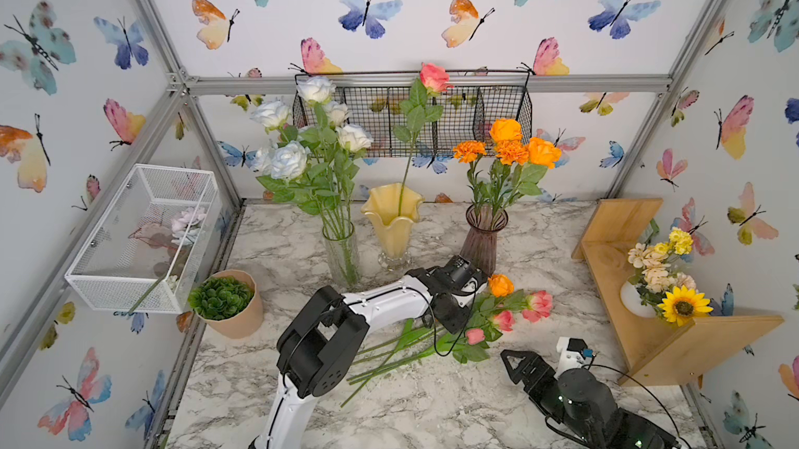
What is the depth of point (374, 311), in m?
0.57
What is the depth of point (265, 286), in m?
1.05
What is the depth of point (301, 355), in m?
0.54
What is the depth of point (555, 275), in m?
1.06
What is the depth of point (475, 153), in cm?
85.1
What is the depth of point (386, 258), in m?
1.05
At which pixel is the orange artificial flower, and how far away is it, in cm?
(543, 154), 81.3 cm
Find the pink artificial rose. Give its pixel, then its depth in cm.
(420, 106), 85.1 cm
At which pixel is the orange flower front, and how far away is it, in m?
(508, 151), 0.819 m
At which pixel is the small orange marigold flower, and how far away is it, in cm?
(467, 151), 84.6 cm
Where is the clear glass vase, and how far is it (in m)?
(339, 234), 0.946 m
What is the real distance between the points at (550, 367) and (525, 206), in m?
0.64
